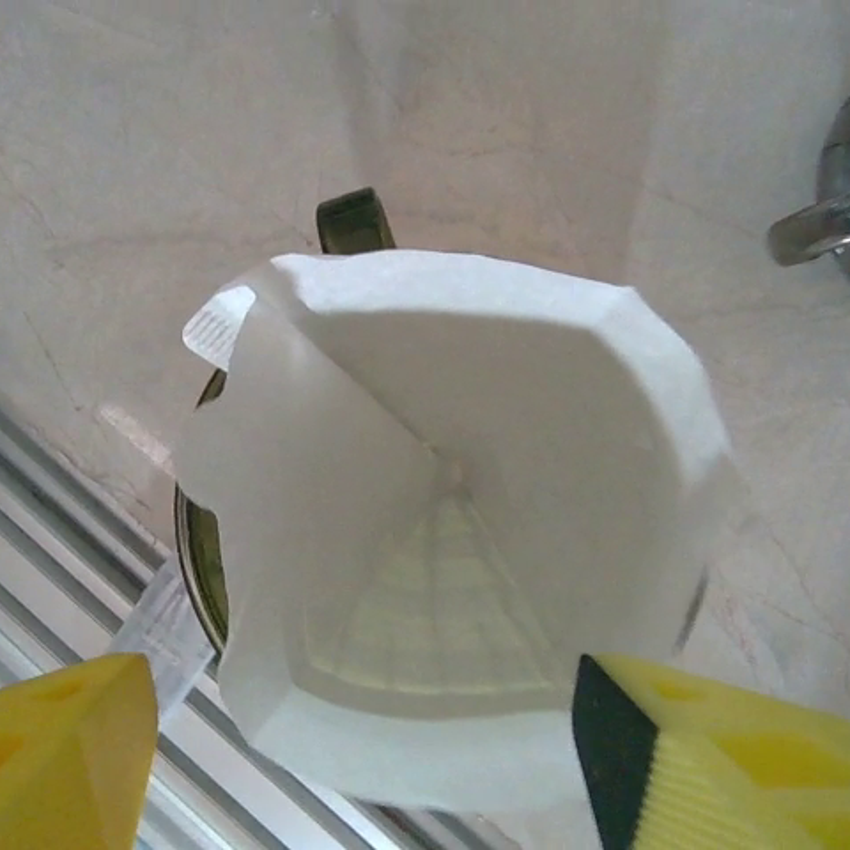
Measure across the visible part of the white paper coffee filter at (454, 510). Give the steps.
Real size ≈ 10.3 cm
Opposite edges: (432, 808), (473, 255)
Size in pixels = √((473 - 432)² + (808 - 255)²) = 555 px
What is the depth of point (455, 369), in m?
0.150
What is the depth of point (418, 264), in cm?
12.3
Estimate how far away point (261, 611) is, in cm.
13.5
